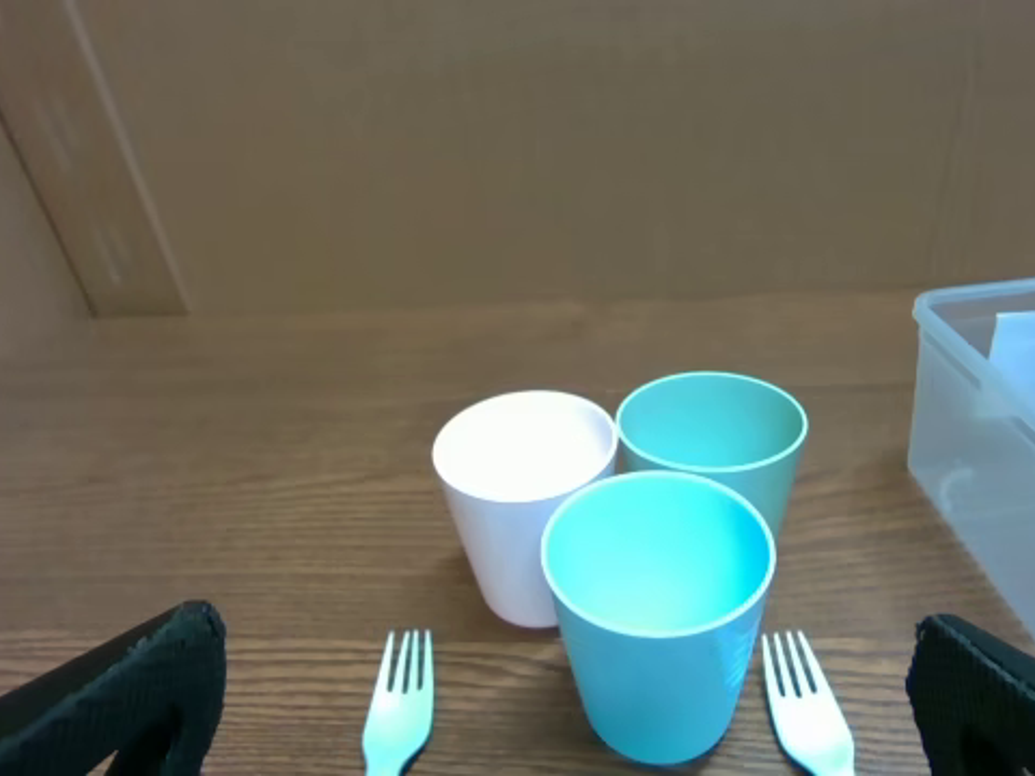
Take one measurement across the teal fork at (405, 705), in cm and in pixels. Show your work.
True size ≈ 2.5 cm
Opposite edges: (374, 697), (433, 712)
Apparent size = √((433 - 374)² + (712 - 697)²) = 61 px
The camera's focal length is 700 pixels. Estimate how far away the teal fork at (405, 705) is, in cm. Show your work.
Distance from the camera = focal length · true size / apparent size = 700 · 2.5 / 61 = 28.7 cm
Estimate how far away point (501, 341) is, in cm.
56.1
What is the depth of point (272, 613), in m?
0.326
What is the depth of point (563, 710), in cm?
27.2
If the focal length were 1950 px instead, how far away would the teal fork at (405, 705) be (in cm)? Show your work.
Distance from the camera = focal length · true size / apparent size = 1950 · 2.5 / 61 = 79.9 cm
